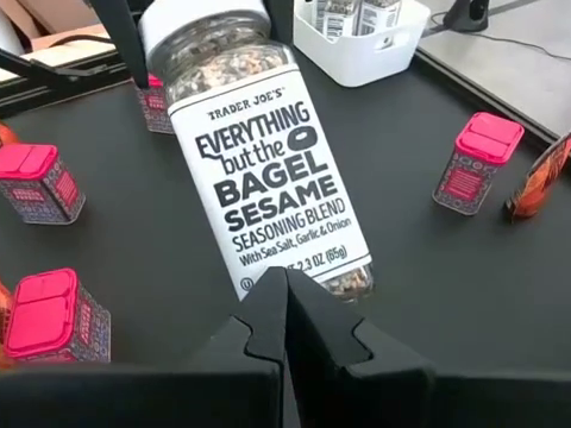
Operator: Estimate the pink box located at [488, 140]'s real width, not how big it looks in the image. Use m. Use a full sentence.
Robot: Measured across, the pink box located at [488, 140] comes to 0.042 m.
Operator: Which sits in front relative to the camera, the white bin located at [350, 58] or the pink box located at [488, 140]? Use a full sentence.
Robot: The white bin located at [350, 58] and the pink box located at [488, 140] differ in depth, and the closer of them is the pink box.
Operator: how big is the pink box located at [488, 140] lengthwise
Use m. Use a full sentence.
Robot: The object referred to as the pink box located at [488, 140] is roughly 0.099 m long.
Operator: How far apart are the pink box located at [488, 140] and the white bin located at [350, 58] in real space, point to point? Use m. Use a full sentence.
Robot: The distance of the pink box located at [488, 140] from the white bin located at [350, 58] is about 0.241 m.
